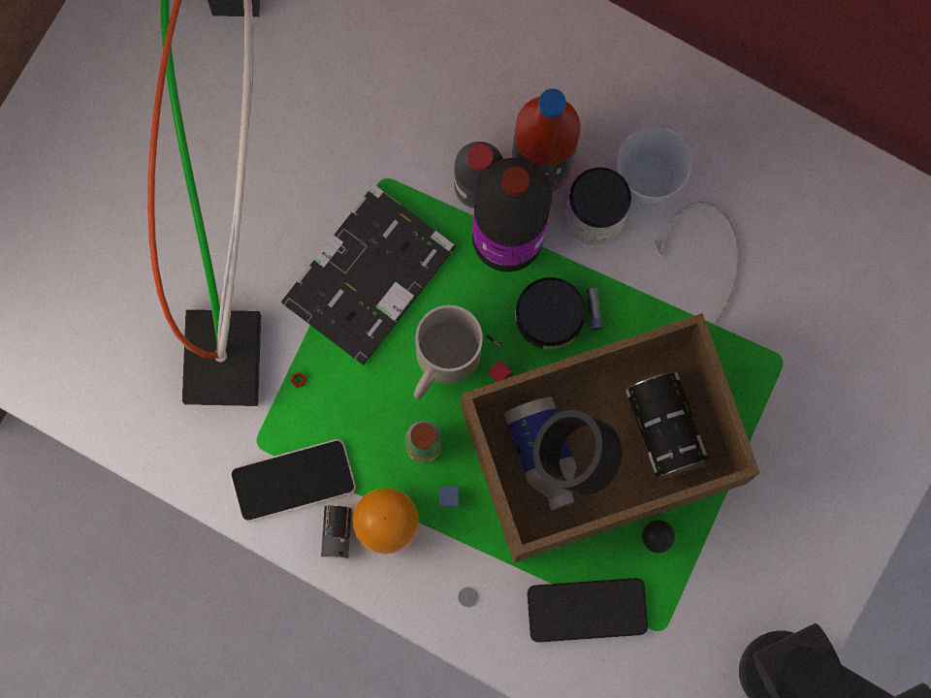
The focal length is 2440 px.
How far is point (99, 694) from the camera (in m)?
3.841
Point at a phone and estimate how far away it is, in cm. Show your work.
Location: (292, 480)
Endpoints: (236, 496), (349, 465)
Apparent size = sqrt((349 - 236)**2 + (496 - 465)**2) = 117 px
True size ~ 14.1 cm
Distance from the camera = focal length * true size / apparent size = 2440 * 14.1 / 117 = 294.1 cm
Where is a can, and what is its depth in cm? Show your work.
Location: (666, 425)
Endpoints: (649, 375), (684, 474)
Apparent size = sqrt((684 - 649)**2 + (474 - 375)**2) = 105 px
True size ~ 12.5 cm
Distance from the camera = focal length * true size / apparent size = 2440 * 12.5 / 105 = 290.5 cm
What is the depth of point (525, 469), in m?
2.926
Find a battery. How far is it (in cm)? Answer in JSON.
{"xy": [593, 308], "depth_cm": 298.7}
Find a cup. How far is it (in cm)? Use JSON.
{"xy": [654, 163], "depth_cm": 302.7}
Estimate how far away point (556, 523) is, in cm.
295.6
